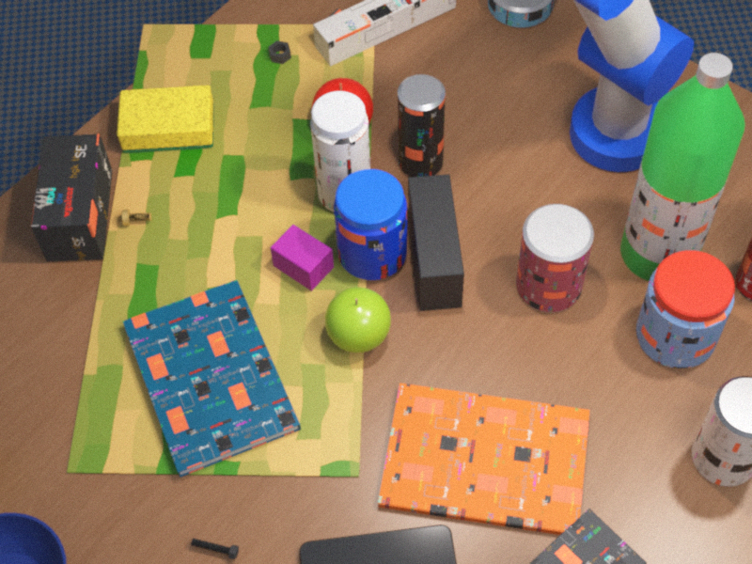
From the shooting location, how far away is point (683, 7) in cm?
253.8

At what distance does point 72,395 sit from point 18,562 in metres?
0.19

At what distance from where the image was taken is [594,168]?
1.47 meters

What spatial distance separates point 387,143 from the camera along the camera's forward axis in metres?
1.50

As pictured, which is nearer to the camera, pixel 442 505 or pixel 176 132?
pixel 442 505

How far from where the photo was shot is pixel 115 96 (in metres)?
2.45

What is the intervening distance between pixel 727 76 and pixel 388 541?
551 millimetres

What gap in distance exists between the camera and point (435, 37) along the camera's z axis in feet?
5.20

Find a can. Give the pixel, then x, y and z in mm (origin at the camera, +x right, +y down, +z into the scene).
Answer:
[421,125], at (51, -175, 1374)

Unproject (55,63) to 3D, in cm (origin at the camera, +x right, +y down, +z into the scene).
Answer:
(-65.1, -44.5, 250.2)

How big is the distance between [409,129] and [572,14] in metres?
0.35

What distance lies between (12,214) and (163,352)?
28.1 centimetres

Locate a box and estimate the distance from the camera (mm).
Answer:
[72, 198], 1372 mm

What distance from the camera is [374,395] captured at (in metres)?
1.31

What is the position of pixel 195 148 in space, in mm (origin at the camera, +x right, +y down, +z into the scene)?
(-218, -163, 1492)

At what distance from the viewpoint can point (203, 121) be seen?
1.47m

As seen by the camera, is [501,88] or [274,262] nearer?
[274,262]

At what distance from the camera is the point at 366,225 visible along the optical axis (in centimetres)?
129.5

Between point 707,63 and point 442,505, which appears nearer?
point 707,63
